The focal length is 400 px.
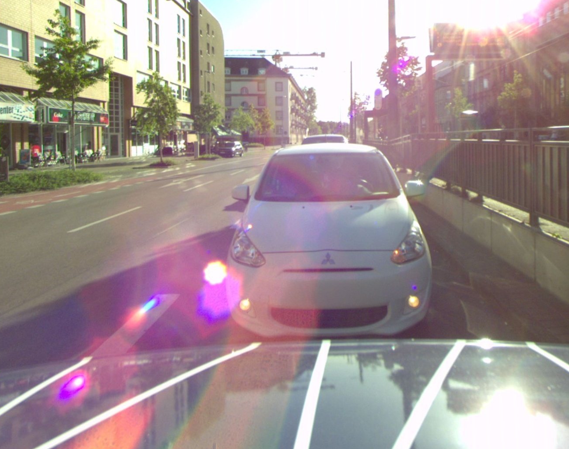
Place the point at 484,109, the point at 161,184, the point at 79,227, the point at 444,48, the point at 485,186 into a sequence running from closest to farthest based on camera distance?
the point at 485,186, the point at 444,48, the point at 79,227, the point at 161,184, the point at 484,109

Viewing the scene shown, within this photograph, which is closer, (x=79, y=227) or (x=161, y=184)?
(x=79, y=227)

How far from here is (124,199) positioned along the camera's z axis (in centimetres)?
1301

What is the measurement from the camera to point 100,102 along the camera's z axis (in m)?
31.1

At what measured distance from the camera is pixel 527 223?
12.7 feet

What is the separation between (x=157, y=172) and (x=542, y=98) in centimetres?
4379

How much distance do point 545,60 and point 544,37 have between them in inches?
126

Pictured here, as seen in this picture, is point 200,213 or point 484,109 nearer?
point 200,213

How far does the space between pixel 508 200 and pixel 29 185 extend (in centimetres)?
1648

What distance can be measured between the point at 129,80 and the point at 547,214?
124ft

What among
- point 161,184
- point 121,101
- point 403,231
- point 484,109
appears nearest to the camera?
point 403,231

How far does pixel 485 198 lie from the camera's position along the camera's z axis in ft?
16.0

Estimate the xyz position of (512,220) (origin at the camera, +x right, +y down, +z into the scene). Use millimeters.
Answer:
(2454, -39, 4100)

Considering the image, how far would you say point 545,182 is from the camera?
135 inches

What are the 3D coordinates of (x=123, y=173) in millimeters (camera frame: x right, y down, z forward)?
(-8964, -3051, 23635)

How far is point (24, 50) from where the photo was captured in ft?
76.2

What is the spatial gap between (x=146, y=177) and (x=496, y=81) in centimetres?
5822

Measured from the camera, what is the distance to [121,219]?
31.5 feet

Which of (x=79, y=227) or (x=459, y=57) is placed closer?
(x=459, y=57)

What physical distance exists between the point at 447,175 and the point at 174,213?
640 centimetres

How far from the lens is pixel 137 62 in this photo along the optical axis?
35.5m

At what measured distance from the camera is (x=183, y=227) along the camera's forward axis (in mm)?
8299

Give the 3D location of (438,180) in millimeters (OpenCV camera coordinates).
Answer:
(2857, -799, 7061)
